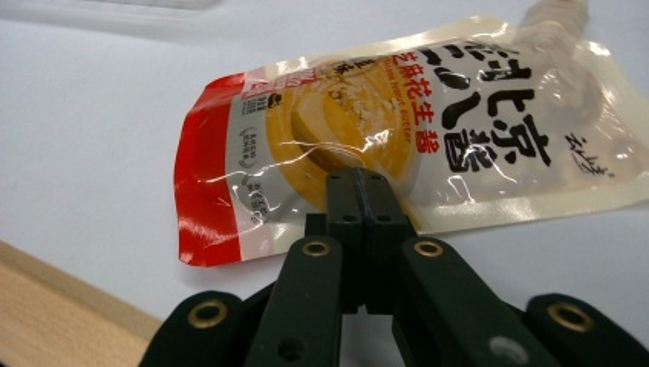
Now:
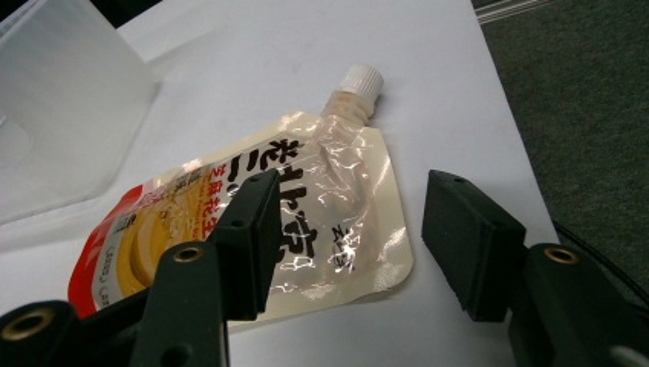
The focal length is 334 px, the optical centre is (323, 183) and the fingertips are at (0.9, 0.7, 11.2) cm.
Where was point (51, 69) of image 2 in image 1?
out of view
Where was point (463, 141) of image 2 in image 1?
out of view
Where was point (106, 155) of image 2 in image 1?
out of view
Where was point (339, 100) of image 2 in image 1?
[556, 6]
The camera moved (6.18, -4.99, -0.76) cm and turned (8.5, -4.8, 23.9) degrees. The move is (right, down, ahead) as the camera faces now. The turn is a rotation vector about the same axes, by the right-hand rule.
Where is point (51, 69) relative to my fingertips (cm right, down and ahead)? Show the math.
Same point in image 1: out of view, so can't triangulate
Depth ≈ 20.7 cm
Right of the camera ≈ -17.1 cm
Down from the camera ≈ -7.1 cm
From the fingertips = (right, down, depth) - fingertips = (-17.1, -7.1, 20.7) - (0.9, 0.7, 11.2) = (-18.0, -7.8, 9.5) cm
Would closing now pinch that exact spot? no
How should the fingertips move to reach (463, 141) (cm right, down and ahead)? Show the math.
Same point in image 1: out of view, so can't triangulate
Depth ≈ 12.5 cm
Right of the camera = (x - centre x) · depth / focal length = (463 - 323) · 12.5 / 334 = 5.2 cm
Down from the camera = (y - centre y) · depth / focal length = (141 - 183) · 12.5 / 334 = -1.6 cm
From the fingertips = (right, down, depth) - fingertips = (5.2, -1.6, 12.5) - (0.9, 0.7, 11.2) = (4.3, -2.3, 1.3) cm
Would closing now pinch that exact spot? no
